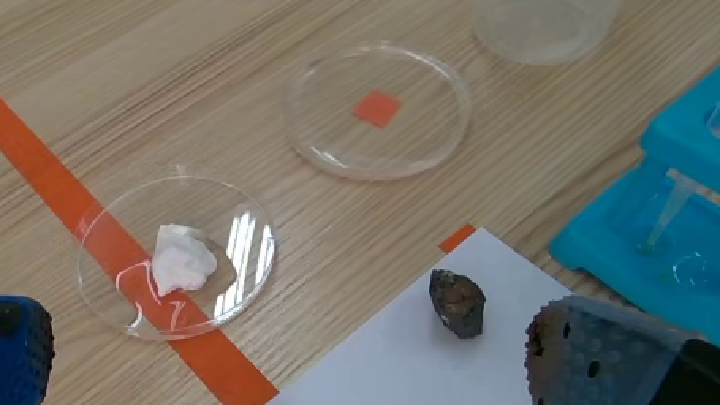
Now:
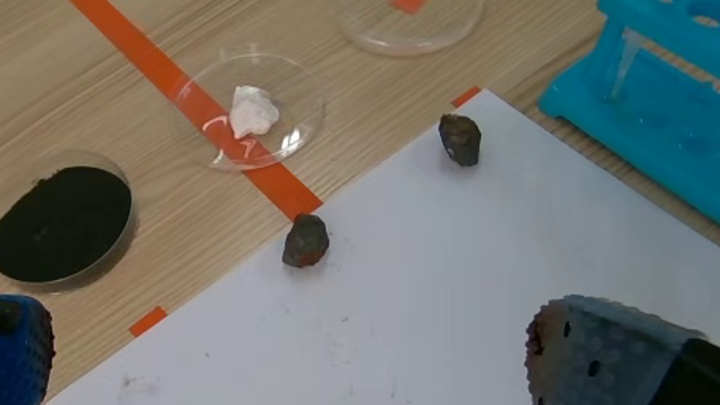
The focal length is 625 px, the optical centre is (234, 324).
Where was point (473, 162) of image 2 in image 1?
[476, 333]
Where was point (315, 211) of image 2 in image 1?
out of view
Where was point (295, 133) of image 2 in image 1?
[238, 287]
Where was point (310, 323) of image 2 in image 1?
out of view
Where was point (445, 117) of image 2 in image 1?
[437, 275]
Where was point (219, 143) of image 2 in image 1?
[138, 301]
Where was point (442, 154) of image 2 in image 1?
[433, 320]
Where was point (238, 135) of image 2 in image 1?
[162, 291]
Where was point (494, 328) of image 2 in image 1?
out of view
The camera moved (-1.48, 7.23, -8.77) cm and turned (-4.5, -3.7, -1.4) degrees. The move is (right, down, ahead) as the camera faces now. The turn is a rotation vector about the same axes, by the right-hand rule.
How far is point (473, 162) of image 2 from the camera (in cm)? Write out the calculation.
Same point in image 1: (476, 333)
Lens distortion: small
Corrected for the turn = (476, 333) rotated by (4.5, 3.7, 1.4) degrees = (524, 290)
Disparity in y = 290 − 162 = 128 px
Pixels from centre = 290 − 324 = -34 px
Depth = (focal length × move down − pixels from centre × move ahead) / disparity = (625 × 7.23 − (-34) × (-8.77)) / 128 = (4518.75 − 298.18) / 128 = 4220.57 / 128 = 33.0 cm
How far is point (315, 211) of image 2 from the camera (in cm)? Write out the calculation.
Same point in image 1: out of view, so can't triangulate
Estimated depth ≈ 33.0 cm
